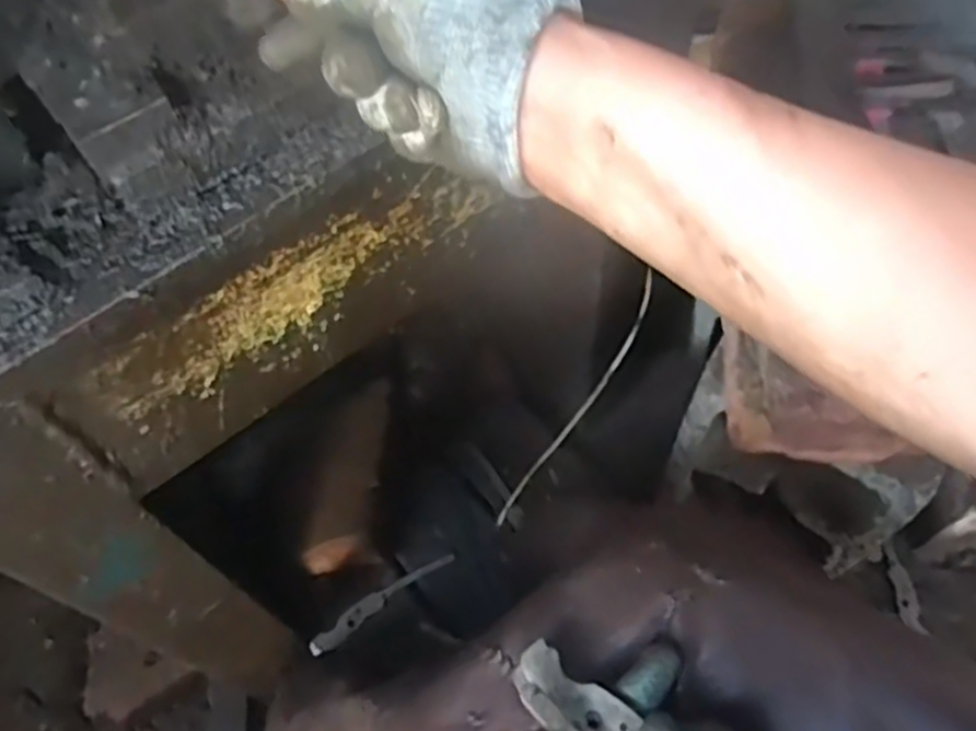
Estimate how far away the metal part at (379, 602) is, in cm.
86.9
